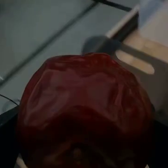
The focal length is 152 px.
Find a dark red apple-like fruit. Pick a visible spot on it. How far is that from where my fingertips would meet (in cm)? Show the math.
Where the fingertips would meet: pixel (80, 111), depth ≈ 11.0 cm
Dark red apple-like fruit: pixel (84, 110), depth ≈ 6.5 cm
Forward = object depth - fingertip depth = 6.5 - 11.0 = -4.5 cm
Right of the fingertips ≈ -0.2 cm
Down from the fingertips ≈ -0.9 cm
Distance = √(forward² + right² + down²) = √((-4.5)² + (-0.2)² + (-0.9)²) = 4.6 cm
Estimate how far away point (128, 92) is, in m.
0.074
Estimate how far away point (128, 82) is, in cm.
7.8
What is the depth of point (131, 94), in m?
0.075
